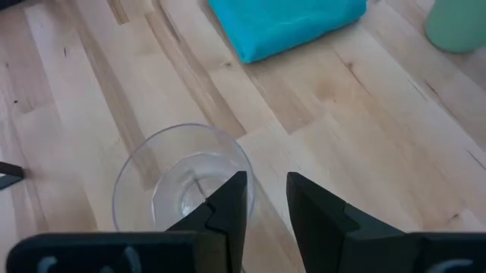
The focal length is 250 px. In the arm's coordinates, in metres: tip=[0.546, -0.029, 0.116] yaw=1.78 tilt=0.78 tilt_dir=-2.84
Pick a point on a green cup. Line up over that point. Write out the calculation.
Green cup: at (456, 19)
Where the gripper would land: (269, 213)
Error right in the image: about 0.178 m
Error up in the image: about 0.163 m
Image right, in the arm's axes = (cos(yaw), sin(yaw)) = (cos(1.78), sin(1.78)) = (-0.208, 0.978)
Image up, in the arm's axes = (-sin(yaw), cos(yaw)) = (-0.978, -0.208)
Move = error right * image right + error up * image up = 0.178 * (-0.208, 0.978) + 0.163 * (-0.978, -0.208) = (-0.196, 0.140) m
Target = tip + move = (0.546, -0.029) + (-0.196, 0.140) = (0.350, 0.111) m
Length of the move = sqrt((-0.196)^2 + 0.140^2) = 0.241 m
Lined up before moving (within 0.02 m)? 0.241 >= 0.02, so no
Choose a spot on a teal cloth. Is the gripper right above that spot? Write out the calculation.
Teal cloth: at (269, 26)
Where the gripper would land: (269, 213)
Error right in the image: about 0.008 m
Error up in the image: about 0.175 m
Image right, in the arm's axes = (cos(yaw), sin(yaw)) = (cos(1.78), sin(1.78)) = (-0.208, 0.978)
Image up, in the arm's axes = (-sin(yaw), cos(yaw)) = (-0.978, -0.208)
Move = error right * image right + error up * image up = 0.008 * (-0.208, 0.978) + 0.175 * (-0.978, -0.208) = (-0.173, -0.029) m
Target = tip + move = (0.546, -0.029) + (-0.173, -0.029) = (0.373, -0.058) m
Length of the move = sqrt((-0.173)^2 + (-0.029)^2) = 0.175 m
Lined up (within 0.02 m)? 0.175 >= 0.02, so no
